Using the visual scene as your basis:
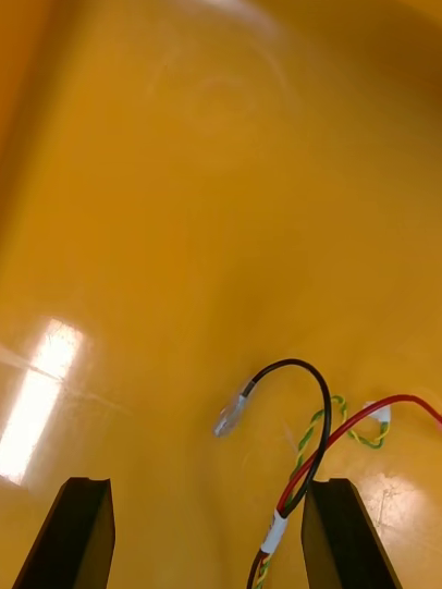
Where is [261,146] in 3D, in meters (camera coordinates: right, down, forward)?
(0.012, -0.045, 0.131)

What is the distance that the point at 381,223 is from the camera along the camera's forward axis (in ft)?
0.448

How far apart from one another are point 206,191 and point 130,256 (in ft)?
0.107

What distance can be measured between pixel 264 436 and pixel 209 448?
0.067 ft

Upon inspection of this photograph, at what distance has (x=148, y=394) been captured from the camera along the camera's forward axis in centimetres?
15.3

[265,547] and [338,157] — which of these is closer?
[338,157]

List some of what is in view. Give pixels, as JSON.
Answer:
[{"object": "red-and-yellow cable", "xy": [323, 443]}]

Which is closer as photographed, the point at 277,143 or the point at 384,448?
the point at 277,143

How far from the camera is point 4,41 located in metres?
0.113

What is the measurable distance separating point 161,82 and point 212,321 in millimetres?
77

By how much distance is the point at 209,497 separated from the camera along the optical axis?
16.4 cm

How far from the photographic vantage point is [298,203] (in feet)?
0.444

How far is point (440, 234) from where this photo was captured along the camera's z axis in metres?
0.137

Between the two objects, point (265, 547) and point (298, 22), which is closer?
point (298, 22)

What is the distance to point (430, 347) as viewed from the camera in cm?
14.8

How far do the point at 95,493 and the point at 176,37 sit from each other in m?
0.124

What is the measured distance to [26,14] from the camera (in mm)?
115

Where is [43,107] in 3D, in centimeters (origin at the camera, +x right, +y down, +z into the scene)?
(-5.4, -5.7, 12.8)
